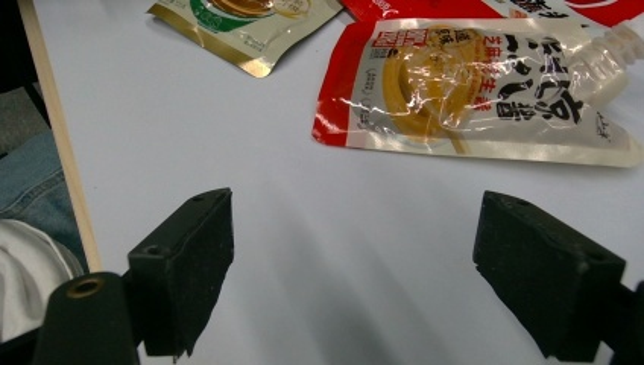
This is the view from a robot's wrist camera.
How far is the point at (391, 277) to the point at (500, 257)? Answer in centimetres. Roughly is fine.
Answer:
6cm
Is the point at (500, 257) at a shallower depth than the point at (239, 271)? Reply YES or NO.
Answer:
YES
Distance from the point at (239, 271) to the point at (175, 333)? Answer in centimetres. Roughly is fine.
Answer:
8cm
Find the depth of the point at (330, 280). Answer in centimetres. Roughly is fine.
Answer:
14cm
Compared to the point at (391, 277), how much farther from the lens is the point at (46, 274)? Answer in centimetres. Roughly is fine.
Answer:
11cm
Compute the norm of the vector from the point at (330, 280) to the point at (46, 274). Answer in centimetres. Roughly is fine.
Answer:
24cm
When you look at this photo, can you tell me which of the two, the point at (547, 52) or the point at (175, 333), is positioned farther away from the camera that took it?
Answer:
the point at (547, 52)
